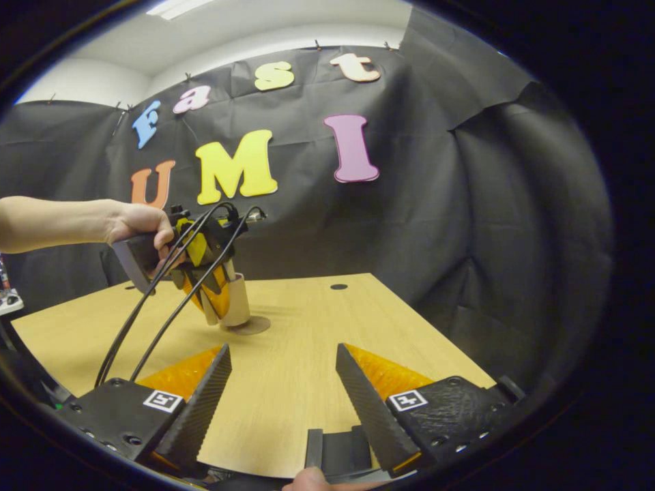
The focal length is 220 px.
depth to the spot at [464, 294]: 27 inches.
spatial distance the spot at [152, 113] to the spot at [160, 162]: 20 inches.
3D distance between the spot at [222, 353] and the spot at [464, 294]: 33 inches.
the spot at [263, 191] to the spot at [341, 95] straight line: 22 inches.
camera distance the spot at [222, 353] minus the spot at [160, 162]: -26 inches.
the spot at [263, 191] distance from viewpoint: 29 inches.
